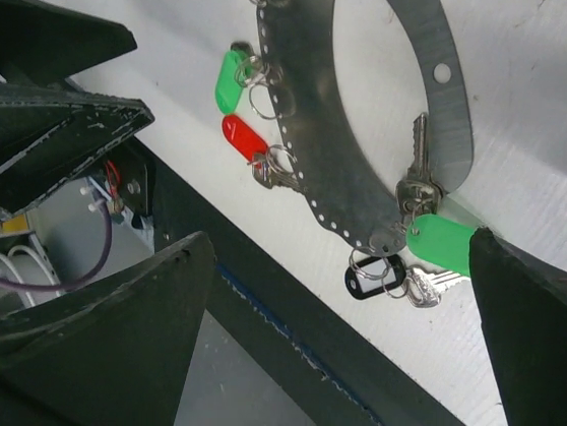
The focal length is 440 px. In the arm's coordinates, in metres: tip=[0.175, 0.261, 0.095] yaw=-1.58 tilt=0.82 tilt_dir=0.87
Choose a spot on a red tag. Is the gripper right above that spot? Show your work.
Red tag: at (240, 135)
Where the gripper would land: (448, 172)
Offset right in the image ≈ -0.152 m
Offset up in the image ≈ -0.008 m (as if seen from straight overhead; perspective puts the point's pixel above the landing spot)
Image right, in the arm's axes = (cos(yaw), sin(yaw)) = (cos(-1.58), sin(-1.58)) = (-0.009, -1.000)
Image up, in the arm's axes = (-sin(yaw), cos(yaw)) = (1.000, -0.009)
Move = offset right × image right + offset up × image up = -0.152 × (-0.009, -1.000) + (-0.008) × (1.000, -0.009) = (-0.007, 0.152) m
Goal = tip + move = (0.175, 0.261) + (-0.007, 0.152) = (0.168, 0.413) m
Distance to move = √((-0.007)² + 0.152²) = 0.152 m
Lined up (within 0.02 m)? 0.152 ≥ 0.02, so no
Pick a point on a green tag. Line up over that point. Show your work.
Green tag: at (437, 237)
Where the gripper would land: (448, 172)
Offset right in the image ≈ 0.003 m
Offset up in the image ≈ -0.028 m
Image right, in the arm's axes = (cos(yaw), sin(yaw)) = (cos(-1.58), sin(-1.58)) = (-0.009, -1.000)
Image up, in the arm's axes = (-sin(yaw), cos(yaw)) = (1.000, -0.009)
Move = offset right × image right + offset up × image up = 0.003 × (-0.009, -1.000) + (-0.028) × (1.000, -0.009) = (-0.028, -0.003) m
Goal = tip + move = (0.175, 0.261) + (-0.028, -0.003) = (0.147, 0.258) m
Distance to move = √((-0.028)² + (-0.003)²) = 0.028 m
Lined up to begin with (within 0.02 m)? 0.028 ≥ 0.02, so no
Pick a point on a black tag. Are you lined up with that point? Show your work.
Black tag: at (363, 288)
Where the gripper would land: (448, 172)
Offset right in the image ≈ -0.048 m
Offset up in the image ≈ -0.085 m
Image right, in the arm's axes = (cos(yaw), sin(yaw)) = (cos(-1.58), sin(-1.58)) = (-0.009, -1.000)
Image up, in the arm's axes = (-sin(yaw), cos(yaw)) = (1.000, -0.009)
Move = offset right × image right + offset up × image up = -0.048 × (-0.009, -1.000) + (-0.085) × (1.000, -0.009) = (-0.085, 0.049) m
Goal = tip + move = (0.175, 0.261) + (-0.085, 0.049) = (0.090, 0.310) m
Distance to move = √((-0.085)² + 0.049²) = 0.098 m
Lined up (within 0.02 m)? 0.098 ≥ 0.02, so no
